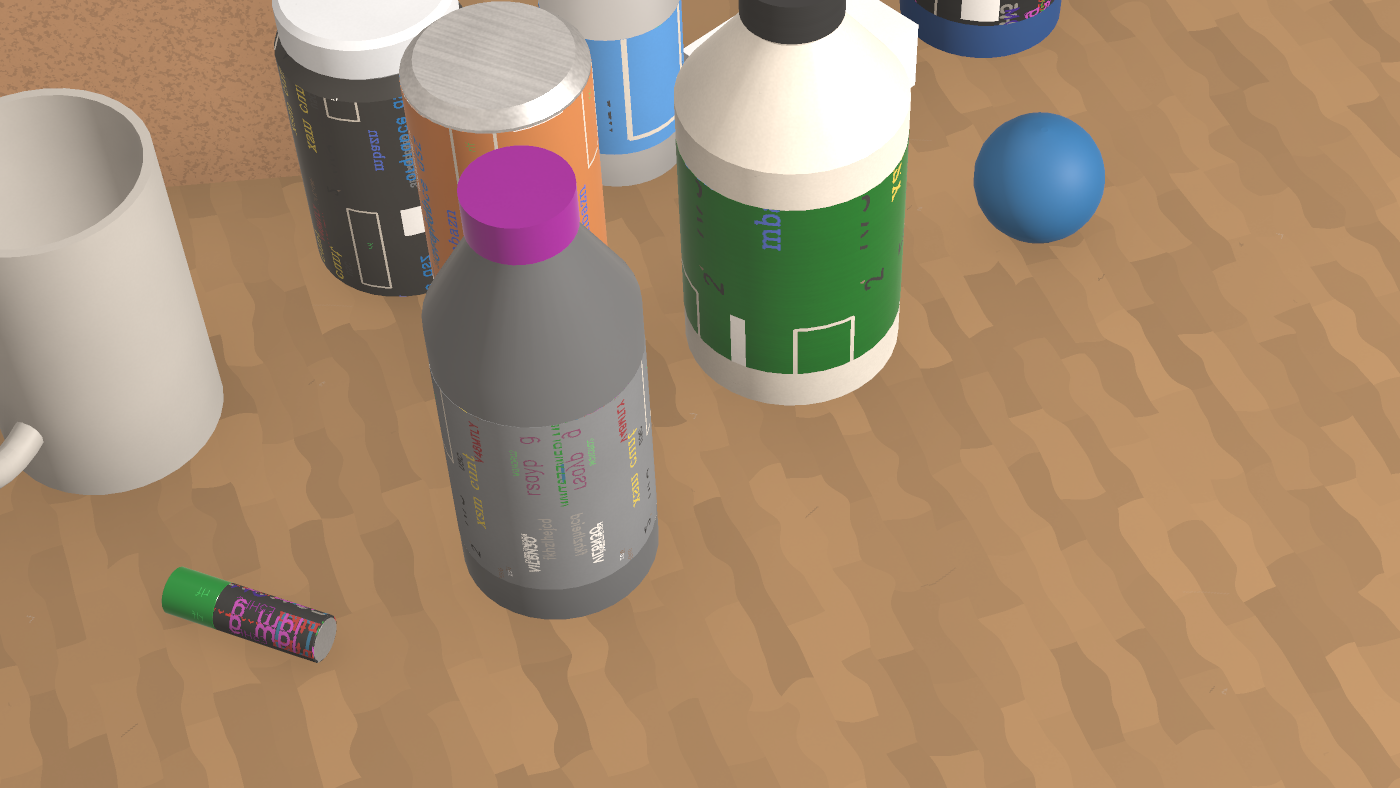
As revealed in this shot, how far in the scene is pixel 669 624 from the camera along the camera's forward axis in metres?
0.660

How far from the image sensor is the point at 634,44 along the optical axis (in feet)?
2.406

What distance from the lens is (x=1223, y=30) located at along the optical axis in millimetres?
823

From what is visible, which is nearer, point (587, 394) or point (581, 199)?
point (587, 394)

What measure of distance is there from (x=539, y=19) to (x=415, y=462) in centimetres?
15.0

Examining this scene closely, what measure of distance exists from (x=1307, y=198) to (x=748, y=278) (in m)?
0.214

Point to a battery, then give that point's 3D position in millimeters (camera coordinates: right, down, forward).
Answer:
[249,614], at (-129, 63, 650)

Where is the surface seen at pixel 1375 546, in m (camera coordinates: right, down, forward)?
(0.199, 0.045, 0.670)

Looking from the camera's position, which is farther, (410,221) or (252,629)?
(410,221)

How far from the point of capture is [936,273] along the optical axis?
0.748 m

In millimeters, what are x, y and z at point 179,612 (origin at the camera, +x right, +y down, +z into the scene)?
(-151, 63, 658)

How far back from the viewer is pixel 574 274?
58.0cm

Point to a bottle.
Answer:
(542, 394)

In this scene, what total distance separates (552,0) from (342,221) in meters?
0.098

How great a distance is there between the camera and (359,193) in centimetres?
70.6

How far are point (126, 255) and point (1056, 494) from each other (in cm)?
28.2

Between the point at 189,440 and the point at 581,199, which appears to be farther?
the point at 189,440

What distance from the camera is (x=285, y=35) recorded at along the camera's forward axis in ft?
2.212

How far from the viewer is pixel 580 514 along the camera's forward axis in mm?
627
